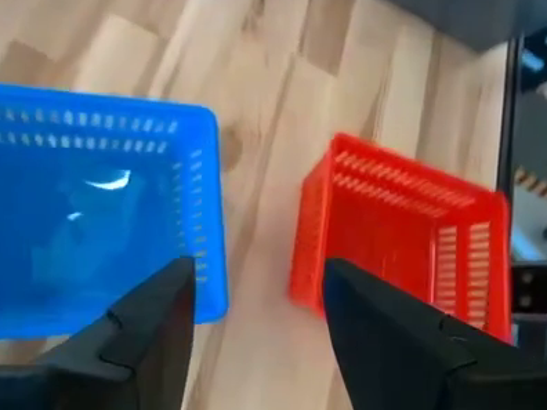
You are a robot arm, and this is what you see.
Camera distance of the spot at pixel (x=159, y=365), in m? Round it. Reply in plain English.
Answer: The camera is separated from the spot at pixel (x=159, y=365) by 0.07 m.
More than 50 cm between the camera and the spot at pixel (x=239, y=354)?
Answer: no
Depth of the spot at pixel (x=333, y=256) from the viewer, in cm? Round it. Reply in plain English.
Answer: The camera sees the spot at pixel (x=333, y=256) at a depth of 33 cm.
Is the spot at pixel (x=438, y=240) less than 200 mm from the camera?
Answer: no
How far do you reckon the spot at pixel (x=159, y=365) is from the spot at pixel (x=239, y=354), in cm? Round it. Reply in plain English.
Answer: A straight line from the spot at pixel (x=159, y=365) to the spot at pixel (x=239, y=354) would be 23 cm long.
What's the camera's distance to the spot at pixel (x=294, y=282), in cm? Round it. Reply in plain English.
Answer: The distance between the lens and the spot at pixel (x=294, y=282) is 30 cm.
